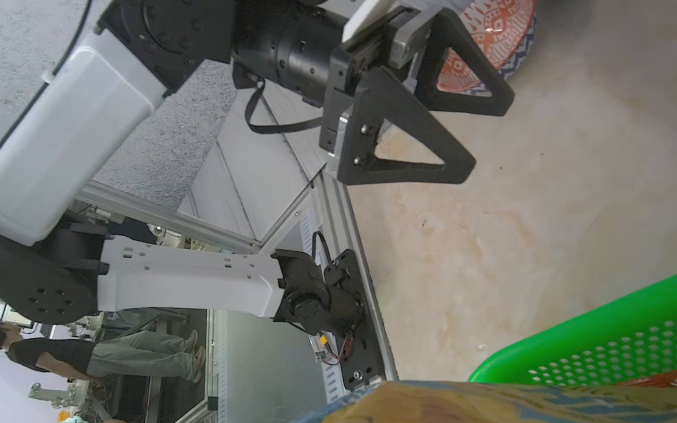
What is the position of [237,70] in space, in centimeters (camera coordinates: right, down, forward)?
(-8.2, -10.2, 28.9)

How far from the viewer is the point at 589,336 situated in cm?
22.9

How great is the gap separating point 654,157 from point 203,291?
430mm

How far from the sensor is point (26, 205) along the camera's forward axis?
258 millimetres

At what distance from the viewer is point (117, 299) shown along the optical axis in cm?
31.7

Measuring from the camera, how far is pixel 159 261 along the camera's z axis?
1.119 feet

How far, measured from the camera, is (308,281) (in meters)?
0.425

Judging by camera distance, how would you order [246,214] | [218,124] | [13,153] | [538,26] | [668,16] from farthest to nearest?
[246,214] → [218,124] → [538,26] → [668,16] → [13,153]

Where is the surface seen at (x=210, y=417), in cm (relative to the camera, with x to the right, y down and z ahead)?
(-29.2, 43.6, 71.5)

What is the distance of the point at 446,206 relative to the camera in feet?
1.545

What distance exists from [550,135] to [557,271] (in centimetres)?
13.9

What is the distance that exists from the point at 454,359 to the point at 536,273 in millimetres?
120

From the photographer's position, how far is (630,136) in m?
0.348

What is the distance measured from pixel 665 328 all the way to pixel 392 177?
0.586ft

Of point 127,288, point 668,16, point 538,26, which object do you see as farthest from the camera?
point 538,26

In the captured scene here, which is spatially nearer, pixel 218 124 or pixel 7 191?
pixel 7 191

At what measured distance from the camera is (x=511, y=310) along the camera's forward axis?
1.192 feet

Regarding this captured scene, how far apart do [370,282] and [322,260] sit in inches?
4.85

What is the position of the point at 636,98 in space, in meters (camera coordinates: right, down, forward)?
(0.265, -0.090, 0.357)

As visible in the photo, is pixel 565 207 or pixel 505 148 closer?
pixel 565 207

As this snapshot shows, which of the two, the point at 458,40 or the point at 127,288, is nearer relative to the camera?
the point at 458,40

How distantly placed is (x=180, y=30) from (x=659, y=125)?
0.390 m

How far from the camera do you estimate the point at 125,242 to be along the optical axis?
337 millimetres
